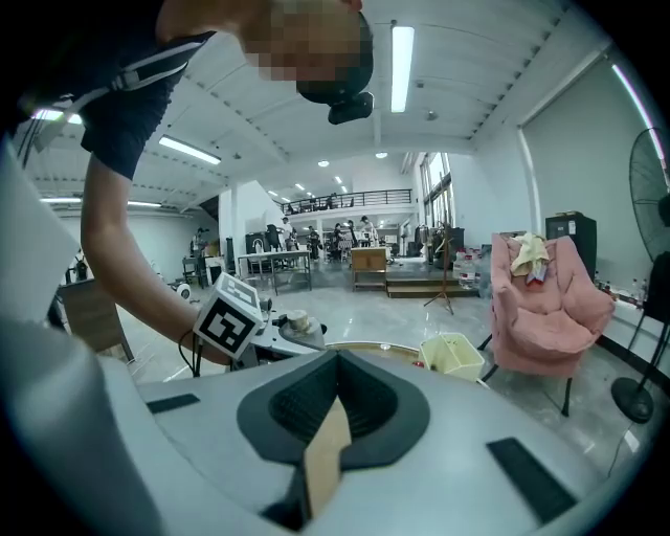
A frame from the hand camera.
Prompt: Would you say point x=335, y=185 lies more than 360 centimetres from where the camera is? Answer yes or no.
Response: Yes.

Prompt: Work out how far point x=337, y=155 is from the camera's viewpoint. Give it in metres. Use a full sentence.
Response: The z-distance from the camera to point x=337, y=155 is 2.758 metres.

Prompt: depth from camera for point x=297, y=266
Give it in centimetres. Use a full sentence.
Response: Point x=297, y=266 is at a depth of 358.1 centimetres.

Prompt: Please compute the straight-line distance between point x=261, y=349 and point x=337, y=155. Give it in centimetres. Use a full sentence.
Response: The actual distance between point x=261, y=349 and point x=337, y=155 is close to 352.5 centimetres.

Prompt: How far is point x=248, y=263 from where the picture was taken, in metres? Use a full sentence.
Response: From where the picture was taken, point x=248, y=263 is about 3.737 metres away.

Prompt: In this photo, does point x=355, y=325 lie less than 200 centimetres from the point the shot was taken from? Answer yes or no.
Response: Yes.

